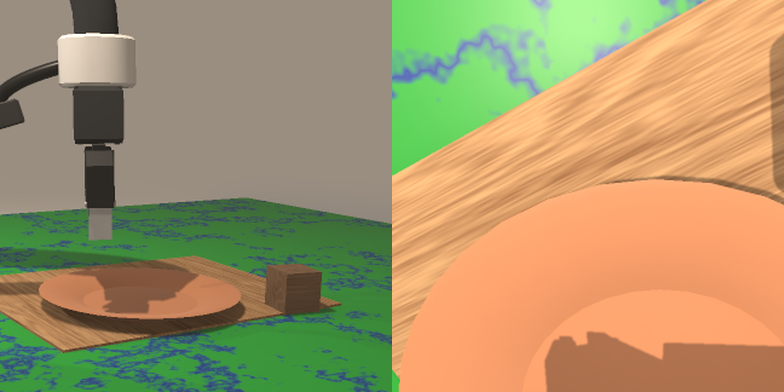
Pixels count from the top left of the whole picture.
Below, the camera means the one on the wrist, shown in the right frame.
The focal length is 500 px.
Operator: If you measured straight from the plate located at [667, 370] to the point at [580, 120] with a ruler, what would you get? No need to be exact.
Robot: 10cm
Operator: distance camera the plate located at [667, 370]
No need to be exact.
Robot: 18cm
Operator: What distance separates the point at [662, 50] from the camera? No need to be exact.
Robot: 16cm
